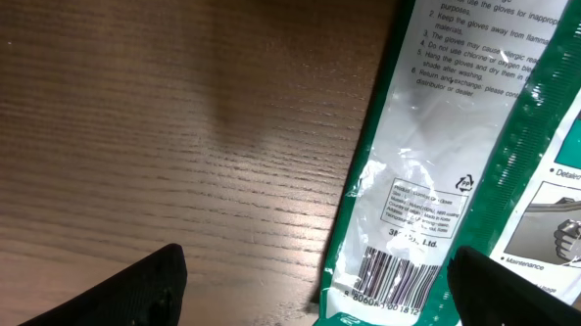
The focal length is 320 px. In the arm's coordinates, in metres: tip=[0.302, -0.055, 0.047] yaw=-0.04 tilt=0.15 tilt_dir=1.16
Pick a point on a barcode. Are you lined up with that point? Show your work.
Barcode: pixel (395, 282)
Spot straight below the gripper: (307, 187)
Gap right in the picture ≈ 0.042 m
Gap up in the picture ≈ -0.044 m
Picture right, in the arm's axes = (cos(yaw), sin(yaw)) = (cos(-0.04), sin(-0.04)) = (0.999, -0.040)
Picture up, in the arm's axes = (-sin(yaw), cos(yaw)) = (0.040, 0.999)
Move = gap right × picture right + gap up × picture up = 0.042 × (0.999, -0.040) + (-0.044) × (0.040, 0.999) = (0.040, -0.046) m
Target = tip + move = (0.302, -0.055) + (0.040, -0.046) = (0.342, -0.101) m
Distance to move = √(0.040² + (-0.046)²) = 0.061 m
Lined up (within 0.02 m)? 0.061 ≥ 0.02, so no
